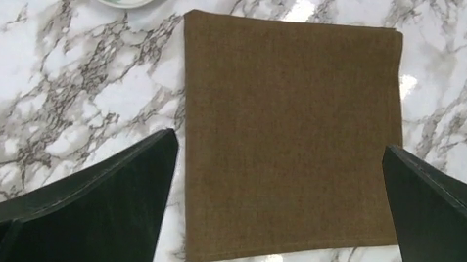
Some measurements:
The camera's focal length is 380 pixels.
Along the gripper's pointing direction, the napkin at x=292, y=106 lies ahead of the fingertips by 18 centimeters.
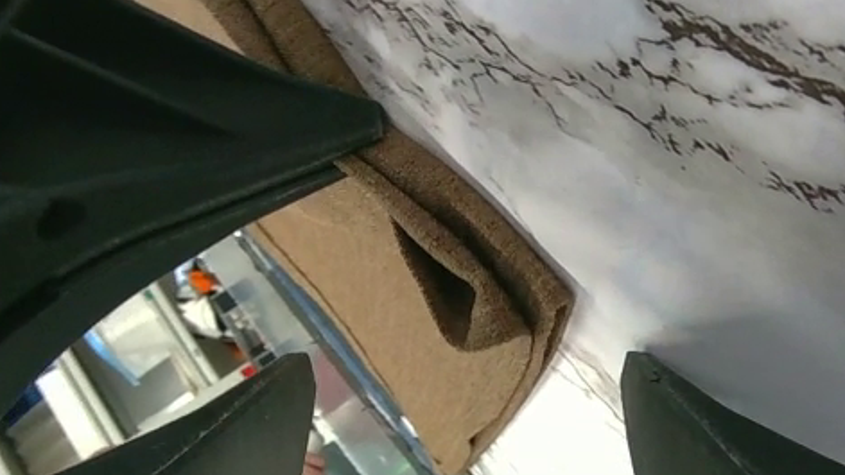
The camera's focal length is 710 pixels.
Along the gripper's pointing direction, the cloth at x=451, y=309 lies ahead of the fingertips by 3 centimeters.
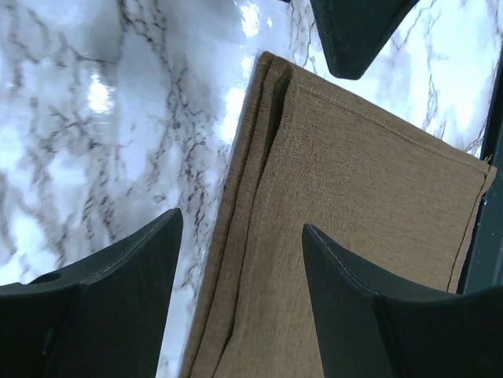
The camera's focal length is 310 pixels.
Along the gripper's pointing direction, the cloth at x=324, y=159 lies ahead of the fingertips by 7 centimeters.
